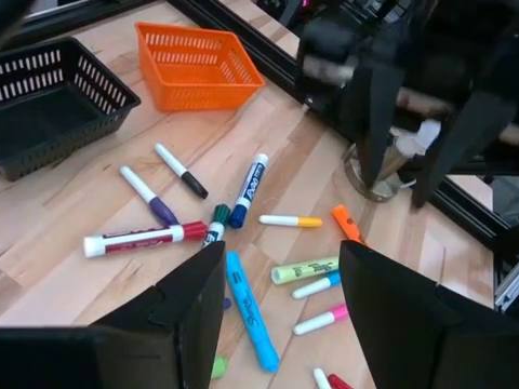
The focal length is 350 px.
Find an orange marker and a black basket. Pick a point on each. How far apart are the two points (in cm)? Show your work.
Orange marker: pixel (340, 212), depth ≈ 47.9 cm
Black basket: pixel (41, 101), depth ≈ 38.9 cm
Offset in the image plane ≈ 37.8 cm
Depth offset = 47.9 − 38.9 = 9.0 cm
Distance = √(offset in the image plane² + depth offset²) = √(37.8² + 9.0²) = 38.9 cm
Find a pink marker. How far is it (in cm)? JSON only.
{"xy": [336, 313], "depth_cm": 39.2}
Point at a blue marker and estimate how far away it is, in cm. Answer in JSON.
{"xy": [236, 220], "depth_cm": 39.8}
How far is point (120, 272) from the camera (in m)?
0.328
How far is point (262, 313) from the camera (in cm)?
36.5
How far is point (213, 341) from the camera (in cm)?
8.8
